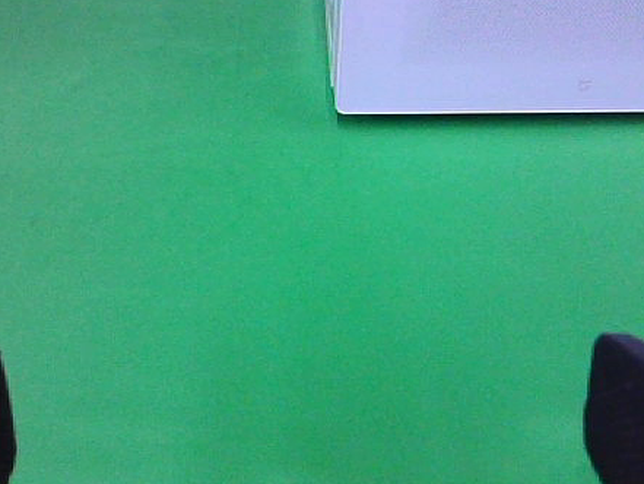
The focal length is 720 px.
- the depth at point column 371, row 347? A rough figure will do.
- That's 42 cm.
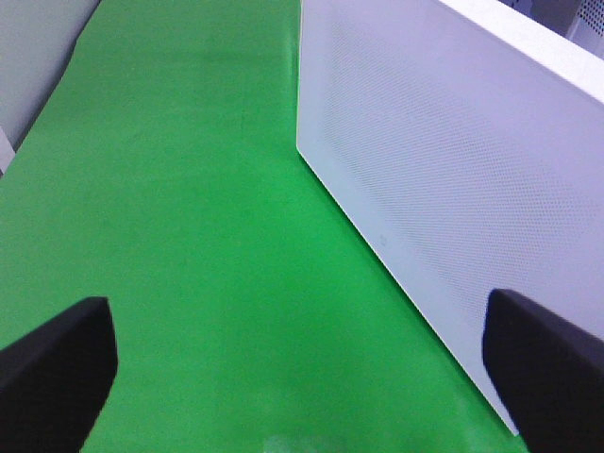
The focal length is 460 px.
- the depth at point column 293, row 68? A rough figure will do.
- That's 64 cm.
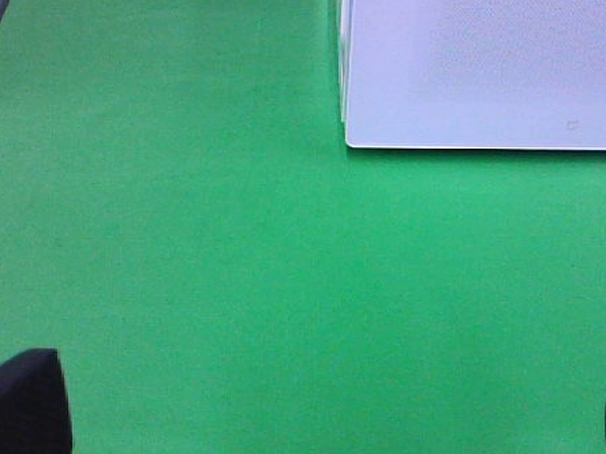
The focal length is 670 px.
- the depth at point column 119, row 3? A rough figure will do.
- That's 67 cm.
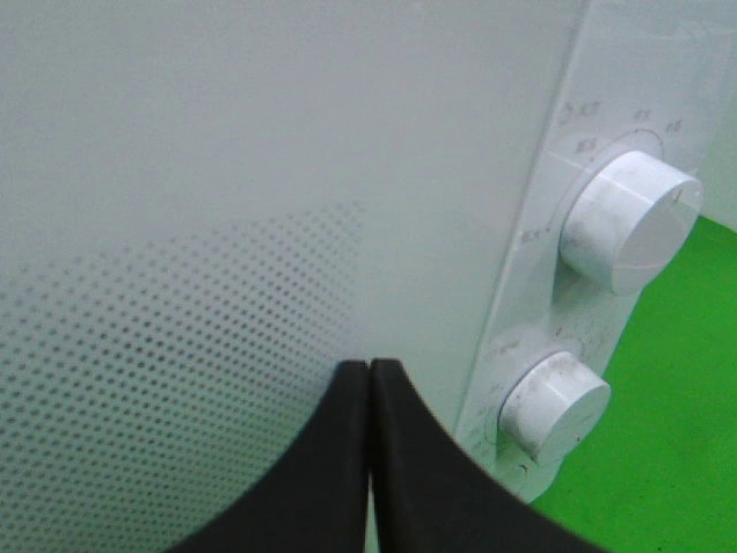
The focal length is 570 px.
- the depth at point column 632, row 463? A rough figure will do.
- That's 30 cm.
